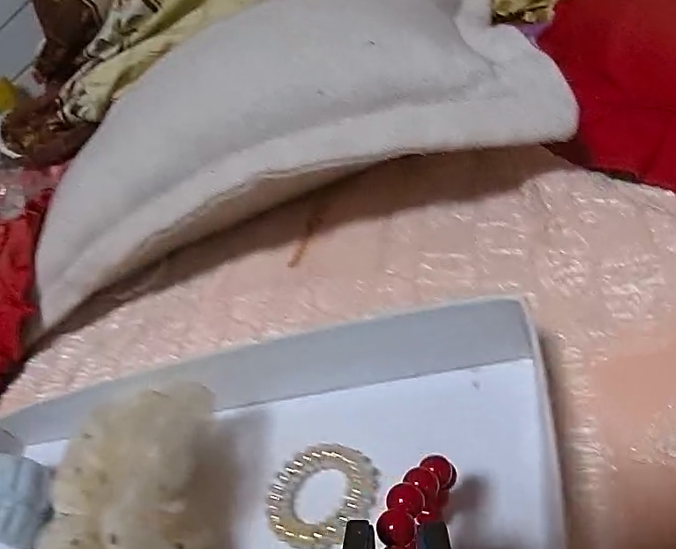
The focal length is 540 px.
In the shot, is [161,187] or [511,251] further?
[161,187]

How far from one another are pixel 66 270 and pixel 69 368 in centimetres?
7.0

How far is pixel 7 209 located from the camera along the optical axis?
82.8cm

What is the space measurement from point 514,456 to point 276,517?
9.1cm

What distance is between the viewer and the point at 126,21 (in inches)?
31.52

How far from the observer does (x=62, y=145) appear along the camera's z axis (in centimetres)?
77.4

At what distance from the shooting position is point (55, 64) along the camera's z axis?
846 millimetres

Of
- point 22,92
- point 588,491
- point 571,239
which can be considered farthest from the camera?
point 22,92

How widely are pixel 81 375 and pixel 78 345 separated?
0.041 meters

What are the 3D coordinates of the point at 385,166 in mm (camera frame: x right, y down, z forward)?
(29, -69, 343)

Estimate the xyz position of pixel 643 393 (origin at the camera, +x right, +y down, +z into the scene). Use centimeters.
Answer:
(10.2, 3.6, 15.7)

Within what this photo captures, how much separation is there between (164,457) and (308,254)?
6.20 inches

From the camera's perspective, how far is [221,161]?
292 millimetres

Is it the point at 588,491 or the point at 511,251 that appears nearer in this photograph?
the point at 588,491

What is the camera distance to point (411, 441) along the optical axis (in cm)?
18.8

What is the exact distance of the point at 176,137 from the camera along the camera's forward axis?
1.007 feet

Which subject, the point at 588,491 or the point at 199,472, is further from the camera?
the point at 199,472

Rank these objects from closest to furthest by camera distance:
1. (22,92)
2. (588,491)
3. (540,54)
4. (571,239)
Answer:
(588,491), (571,239), (540,54), (22,92)

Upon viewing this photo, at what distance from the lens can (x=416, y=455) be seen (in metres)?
0.183

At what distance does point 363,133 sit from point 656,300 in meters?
0.152

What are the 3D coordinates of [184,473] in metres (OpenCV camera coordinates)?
(-0.056, 0.069, 0.181)

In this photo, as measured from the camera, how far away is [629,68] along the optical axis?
0.822 feet

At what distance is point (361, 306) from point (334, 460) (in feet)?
0.271
